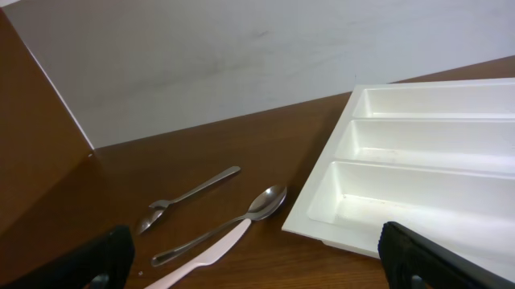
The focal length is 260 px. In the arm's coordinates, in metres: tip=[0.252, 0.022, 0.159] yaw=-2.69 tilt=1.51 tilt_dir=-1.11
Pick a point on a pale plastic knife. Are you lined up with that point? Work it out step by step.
Pale plastic knife: pixel (210, 256)
Spot straight below the gripper: below the picture
Offset right in the picture: about -0.100 m
Offset up in the picture: about 0.132 m
Picture right, in the arm's axes = (cos(yaw), sin(yaw)) = (cos(-2.69), sin(-2.69)) = (-0.900, -0.436)
Picture up, in the arm's axes = (-sin(yaw), cos(yaw)) = (0.436, -0.900)
Move = offset right * picture right + offset up * picture up = -0.100 * (-0.900, -0.436) + 0.132 * (0.436, -0.900) = (0.148, -0.075) m
Goal = tip + move = (0.252, 0.022) + (0.148, -0.075) = (0.400, -0.053) m
Distance to move = sqrt(0.148^2 + (-0.075)^2) = 0.166 m
Lined up (within 0.02 m)? 0.166 >= 0.02, so no
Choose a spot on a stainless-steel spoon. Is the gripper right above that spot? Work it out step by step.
Stainless-steel spoon: pixel (269, 200)
Spot straight below the gripper: below the picture
Offset right in the picture: about -0.026 m
Offset up in the picture: about 0.199 m
Picture right, in the arm's axes = (cos(yaw), sin(yaw)) = (cos(-2.69), sin(-2.69)) = (-0.900, -0.436)
Picture up, in the arm's axes = (-sin(yaw), cos(yaw)) = (0.436, -0.900)
Move = offset right * picture right + offset up * picture up = -0.026 * (-0.900, -0.436) + 0.199 * (0.436, -0.900) = (0.110, -0.168) m
Goal = tip + move = (0.252, 0.022) + (0.110, -0.168) = (0.362, -0.146) m
Distance to move = sqrt(0.110^2 + (-0.168)^2) = 0.201 m
Lined up (within 0.02 m)? 0.201 >= 0.02, so no
